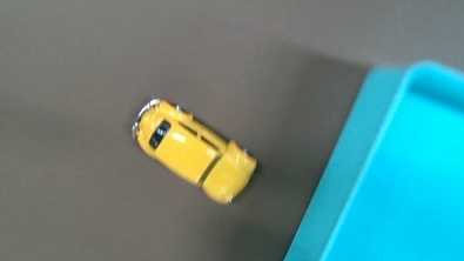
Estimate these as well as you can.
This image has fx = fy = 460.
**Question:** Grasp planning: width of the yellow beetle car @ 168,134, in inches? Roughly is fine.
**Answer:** approximately 2 inches

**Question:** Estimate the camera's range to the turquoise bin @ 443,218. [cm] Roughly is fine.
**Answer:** approximately 40 centimeters

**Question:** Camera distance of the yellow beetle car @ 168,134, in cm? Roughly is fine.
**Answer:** approximately 37 centimeters

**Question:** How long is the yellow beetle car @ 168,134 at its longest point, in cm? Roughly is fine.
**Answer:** approximately 11 centimeters

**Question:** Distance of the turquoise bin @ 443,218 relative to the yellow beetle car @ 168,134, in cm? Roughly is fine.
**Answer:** approximately 26 centimeters

